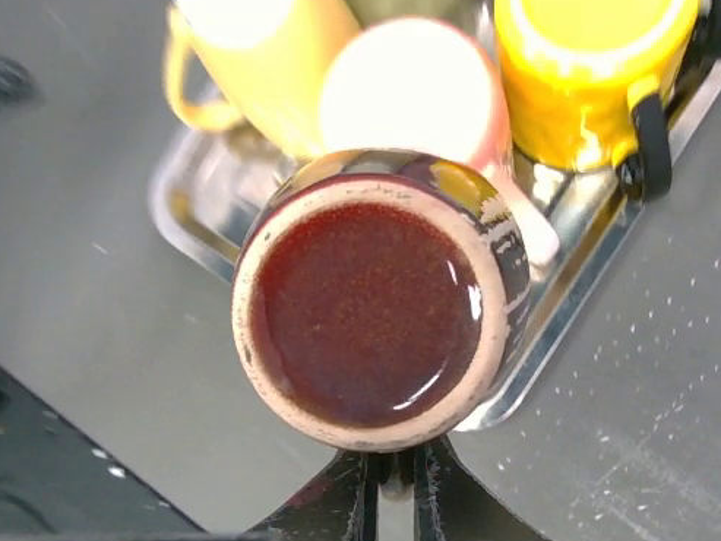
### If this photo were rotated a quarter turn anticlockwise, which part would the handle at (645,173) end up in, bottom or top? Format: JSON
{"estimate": "top"}

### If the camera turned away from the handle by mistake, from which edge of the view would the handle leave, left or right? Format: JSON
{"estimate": "right"}

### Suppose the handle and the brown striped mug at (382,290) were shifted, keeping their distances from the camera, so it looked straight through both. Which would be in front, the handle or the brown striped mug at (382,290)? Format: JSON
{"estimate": "the brown striped mug"}

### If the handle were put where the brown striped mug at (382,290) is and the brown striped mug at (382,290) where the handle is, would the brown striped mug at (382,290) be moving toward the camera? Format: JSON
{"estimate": "no"}

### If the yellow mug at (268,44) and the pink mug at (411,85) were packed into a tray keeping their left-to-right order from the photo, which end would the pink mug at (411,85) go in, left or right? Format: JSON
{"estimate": "right"}

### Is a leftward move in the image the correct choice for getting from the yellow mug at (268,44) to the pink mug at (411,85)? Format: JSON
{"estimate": "no"}

